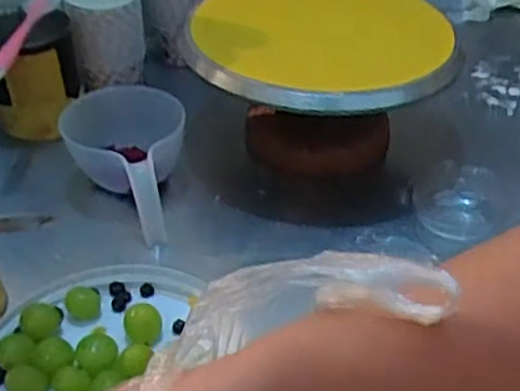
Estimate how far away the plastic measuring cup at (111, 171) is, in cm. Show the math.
Edge pixels: (149, 86), (149, 246)
Real size: about 16.2 cm
Size in pixels = 246 - 86 = 160 px
Focal length: about 700 px
Distance from the camera = focal length * real size / size in pixels = 700 * 16.2 / 160 = 70.9 cm
